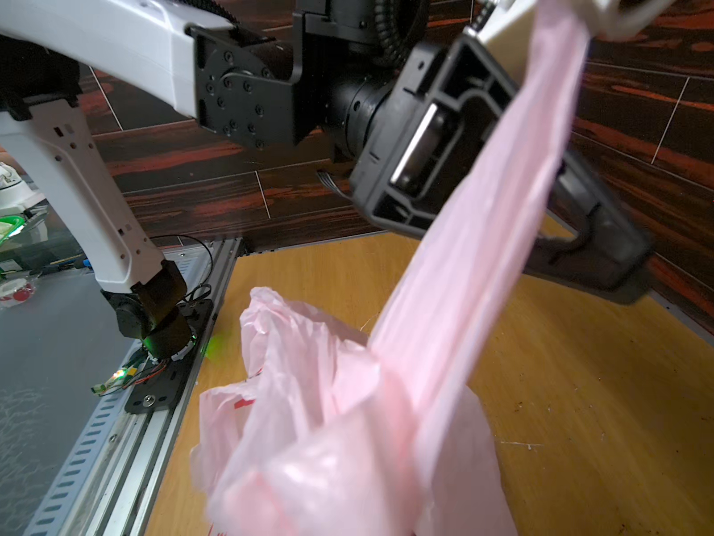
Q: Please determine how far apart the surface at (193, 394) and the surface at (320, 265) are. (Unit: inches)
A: approximately 12.0 inches
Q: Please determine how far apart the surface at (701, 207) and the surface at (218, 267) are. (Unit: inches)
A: approximately 31.8 inches
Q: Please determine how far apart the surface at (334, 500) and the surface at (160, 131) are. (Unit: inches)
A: approximately 28.1 inches
